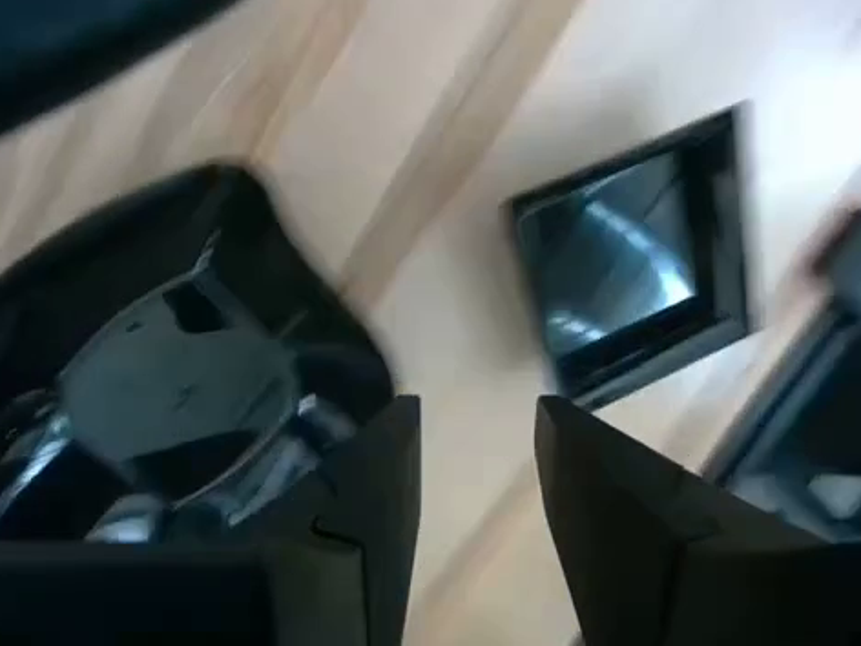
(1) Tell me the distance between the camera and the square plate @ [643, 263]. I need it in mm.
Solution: 152mm
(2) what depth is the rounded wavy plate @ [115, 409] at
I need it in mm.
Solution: 123mm
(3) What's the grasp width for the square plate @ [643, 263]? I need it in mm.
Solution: 59mm
